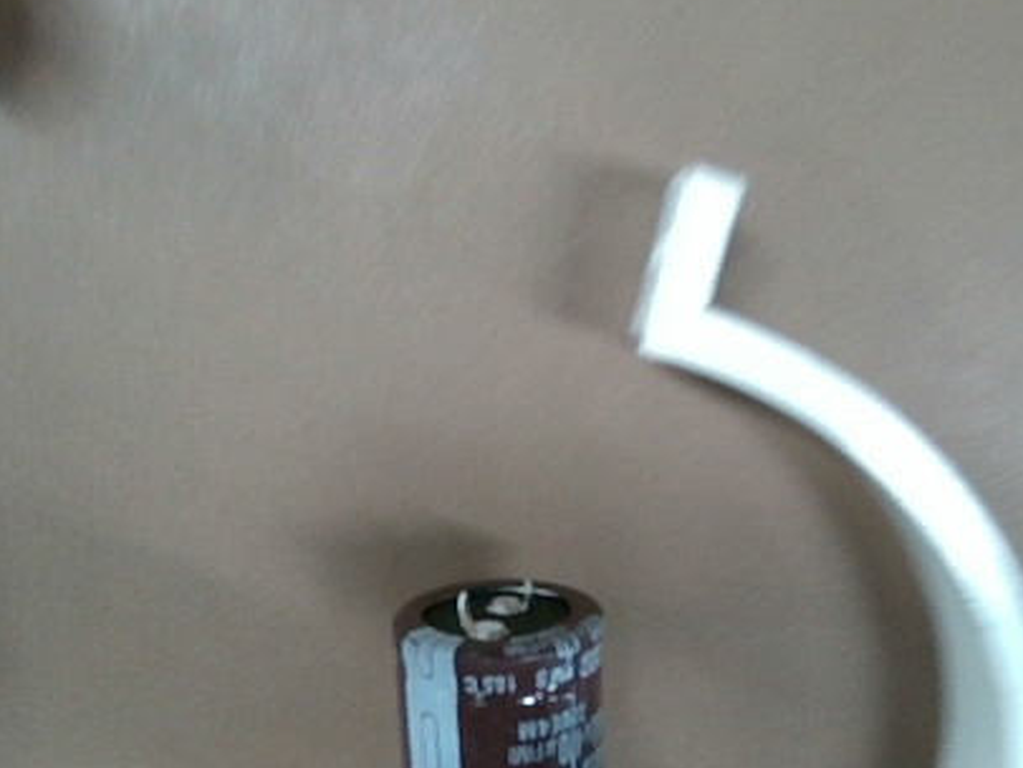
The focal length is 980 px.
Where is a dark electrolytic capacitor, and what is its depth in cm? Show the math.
Location: (503, 756)
Edges: (404, 766), (598, 755)
Size in the image = sqrt((598 - 404)^2 + (766 - 755)^2) = 194 px
True size: about 2.8 cm
Distance from the camera = focal length * true size / size in the image = 980 * 2.8 / 194 = 14.1 cm
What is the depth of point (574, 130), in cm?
15.4
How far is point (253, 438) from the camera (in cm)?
16.4
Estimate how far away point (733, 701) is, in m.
0.178
